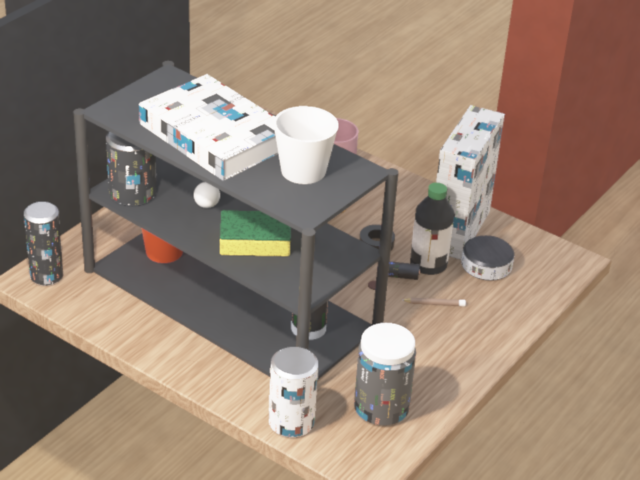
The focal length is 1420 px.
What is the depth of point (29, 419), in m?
2.848
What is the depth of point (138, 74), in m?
2.691
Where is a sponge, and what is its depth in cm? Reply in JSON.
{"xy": [253, 234], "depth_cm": 210.1}
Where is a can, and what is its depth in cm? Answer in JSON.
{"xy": [293, 391], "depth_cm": 197.9}
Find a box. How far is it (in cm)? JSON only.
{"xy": [470, 172], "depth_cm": 227.8}
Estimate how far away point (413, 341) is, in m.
2.014
